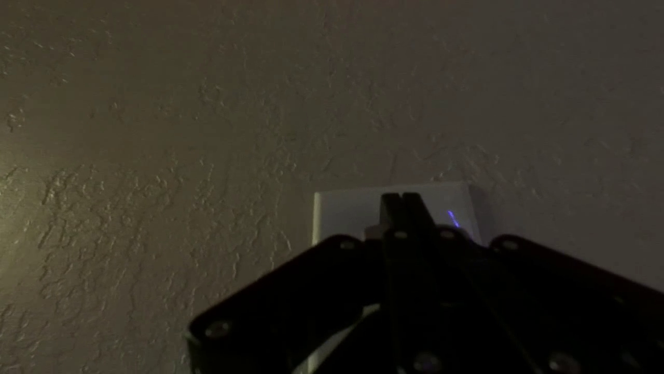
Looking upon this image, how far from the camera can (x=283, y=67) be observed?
27.2cm

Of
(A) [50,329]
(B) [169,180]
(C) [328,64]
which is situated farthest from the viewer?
(C) [328,64]

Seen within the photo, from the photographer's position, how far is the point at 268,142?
0.768ft

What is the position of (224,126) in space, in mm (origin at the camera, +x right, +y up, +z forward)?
(-71, 40, 248)

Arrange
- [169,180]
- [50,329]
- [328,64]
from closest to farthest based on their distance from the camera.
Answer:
[50,329], [169,180], [328,64]

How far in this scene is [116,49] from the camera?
318 millimetres

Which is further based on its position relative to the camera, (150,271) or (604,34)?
(604,34)

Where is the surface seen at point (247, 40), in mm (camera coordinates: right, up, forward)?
(-67, 116, 297)

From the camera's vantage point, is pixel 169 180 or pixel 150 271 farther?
pixel 169 180

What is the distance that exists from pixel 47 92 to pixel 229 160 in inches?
7.21

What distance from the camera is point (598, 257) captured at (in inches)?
6.68

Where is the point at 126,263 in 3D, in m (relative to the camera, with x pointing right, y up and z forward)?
(-0.110, -0.040, 0.201)

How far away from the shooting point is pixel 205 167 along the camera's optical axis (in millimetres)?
231

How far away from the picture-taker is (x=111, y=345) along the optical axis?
178mm

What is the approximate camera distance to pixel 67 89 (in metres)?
0.30

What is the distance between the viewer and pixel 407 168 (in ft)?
0.69

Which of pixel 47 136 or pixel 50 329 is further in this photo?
pixel 47 136

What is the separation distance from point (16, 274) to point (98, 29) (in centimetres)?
23.2

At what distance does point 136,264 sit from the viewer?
0.657 ft

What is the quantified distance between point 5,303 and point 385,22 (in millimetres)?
291

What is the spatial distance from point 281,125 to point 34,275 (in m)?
0.16

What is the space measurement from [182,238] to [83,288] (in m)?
0.06

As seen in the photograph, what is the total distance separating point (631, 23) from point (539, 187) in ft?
0.48
